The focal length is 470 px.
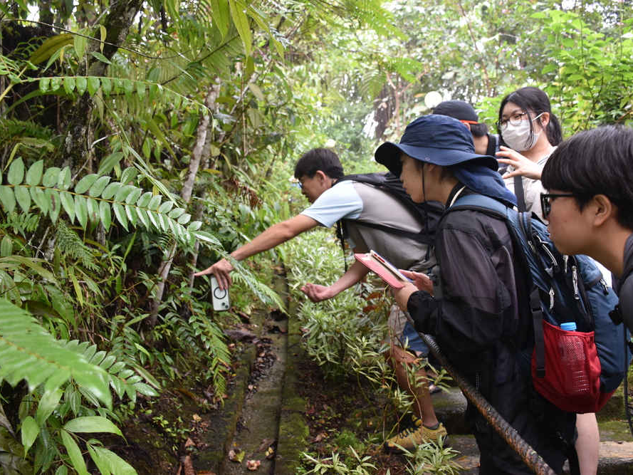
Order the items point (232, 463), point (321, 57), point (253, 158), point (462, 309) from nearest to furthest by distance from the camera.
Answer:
point (462, 309) → point (232, 463) → point (253, 158) → point (321, 57)

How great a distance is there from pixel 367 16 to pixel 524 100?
1.16 metres

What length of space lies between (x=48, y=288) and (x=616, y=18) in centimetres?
1070

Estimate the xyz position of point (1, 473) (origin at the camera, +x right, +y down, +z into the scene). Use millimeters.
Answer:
(-852, 640, 1305)

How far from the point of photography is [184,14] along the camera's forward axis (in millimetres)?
2910

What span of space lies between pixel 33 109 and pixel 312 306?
8.55 feet

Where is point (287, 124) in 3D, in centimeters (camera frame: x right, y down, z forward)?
(-32, -124, 520)

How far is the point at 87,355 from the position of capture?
58.4 inches

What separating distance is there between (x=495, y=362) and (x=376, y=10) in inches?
89.8

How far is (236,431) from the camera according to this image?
3107 millimetres

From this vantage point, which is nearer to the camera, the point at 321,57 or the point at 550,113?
the point at 550,113

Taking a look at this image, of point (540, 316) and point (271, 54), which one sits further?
point (271, 54)

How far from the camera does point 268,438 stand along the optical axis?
10.2 ft

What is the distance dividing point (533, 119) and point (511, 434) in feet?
7.34

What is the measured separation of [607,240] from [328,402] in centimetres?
257

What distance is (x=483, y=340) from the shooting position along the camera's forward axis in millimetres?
1657

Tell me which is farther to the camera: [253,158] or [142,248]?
[253,158]

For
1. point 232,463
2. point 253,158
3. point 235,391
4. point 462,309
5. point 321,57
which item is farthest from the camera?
point 321,57

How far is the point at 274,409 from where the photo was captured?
11.4 ft

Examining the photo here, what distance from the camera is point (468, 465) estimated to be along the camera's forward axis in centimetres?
266

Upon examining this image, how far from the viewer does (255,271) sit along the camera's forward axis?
530cm

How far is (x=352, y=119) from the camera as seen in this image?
2029cm

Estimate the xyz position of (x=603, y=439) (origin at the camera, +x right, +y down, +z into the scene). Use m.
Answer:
(1.79, 1.26, 2.90)
